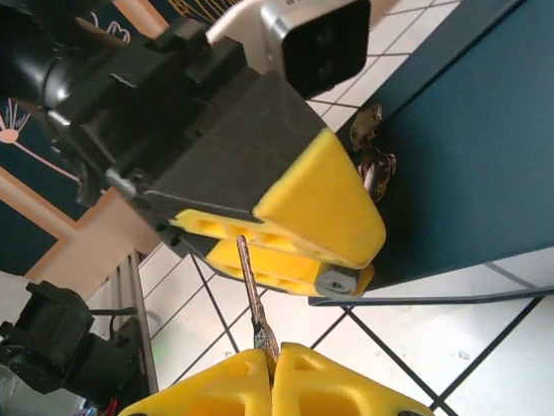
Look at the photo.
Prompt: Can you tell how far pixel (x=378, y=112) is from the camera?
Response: 6.0 inches

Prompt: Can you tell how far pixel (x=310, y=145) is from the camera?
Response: 4.5 inches

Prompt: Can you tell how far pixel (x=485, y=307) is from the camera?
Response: 9.9 inches

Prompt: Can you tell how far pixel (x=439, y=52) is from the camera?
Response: 4.9 inches

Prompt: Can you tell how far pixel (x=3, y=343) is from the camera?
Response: 13.9 inches

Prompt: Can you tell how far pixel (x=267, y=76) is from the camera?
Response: 5.2 inches

